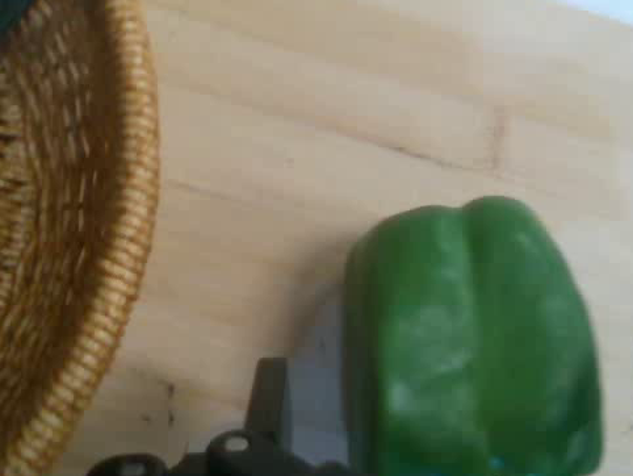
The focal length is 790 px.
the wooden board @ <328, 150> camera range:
26.3 centimeters
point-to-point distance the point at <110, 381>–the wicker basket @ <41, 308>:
3.1 centimeters
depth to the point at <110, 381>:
24.2 centimeters
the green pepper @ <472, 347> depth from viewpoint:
19.4 centimeters
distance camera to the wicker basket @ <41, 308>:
23.2 centimeters
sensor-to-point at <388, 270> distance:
20.2 centimeters
